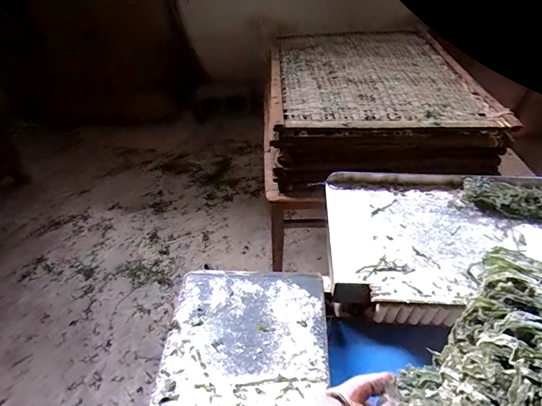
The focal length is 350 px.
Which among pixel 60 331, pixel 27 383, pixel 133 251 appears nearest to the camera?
pixel 27 383

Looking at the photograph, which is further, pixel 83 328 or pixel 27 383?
pixel 83 328

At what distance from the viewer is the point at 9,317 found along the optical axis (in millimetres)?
1517

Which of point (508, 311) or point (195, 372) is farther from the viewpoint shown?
point (195, 372)

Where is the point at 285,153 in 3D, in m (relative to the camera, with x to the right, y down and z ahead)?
(0.049, -0.168, 1.167)

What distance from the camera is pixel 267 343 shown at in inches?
16.70

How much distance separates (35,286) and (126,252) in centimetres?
42.4

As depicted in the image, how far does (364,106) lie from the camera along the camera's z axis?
47.86 inches

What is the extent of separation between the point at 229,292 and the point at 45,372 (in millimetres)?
1267

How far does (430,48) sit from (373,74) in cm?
51.8

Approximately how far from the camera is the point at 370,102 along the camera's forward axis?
4.075 feet

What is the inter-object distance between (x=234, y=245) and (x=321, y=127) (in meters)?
0.841

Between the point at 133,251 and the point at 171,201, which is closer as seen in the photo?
the point at 133,251

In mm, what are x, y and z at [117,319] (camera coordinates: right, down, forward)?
(-649, 495, 1461)

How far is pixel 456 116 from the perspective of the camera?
3.874 ft

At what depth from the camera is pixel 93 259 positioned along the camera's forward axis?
171.2 centimetres

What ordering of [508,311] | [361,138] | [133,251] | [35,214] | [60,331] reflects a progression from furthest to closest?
[35,214] → [133,251] → [60,331] → [361,138] → [508,311]

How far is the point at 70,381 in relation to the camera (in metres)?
1.278

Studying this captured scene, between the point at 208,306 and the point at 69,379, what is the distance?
117.9 centimetres

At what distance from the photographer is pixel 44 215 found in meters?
1.960

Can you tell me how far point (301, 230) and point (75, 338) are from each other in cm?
111.3

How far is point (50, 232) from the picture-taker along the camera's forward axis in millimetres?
1887

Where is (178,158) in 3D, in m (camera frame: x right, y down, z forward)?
(-0.654, -0.312, 2.443)
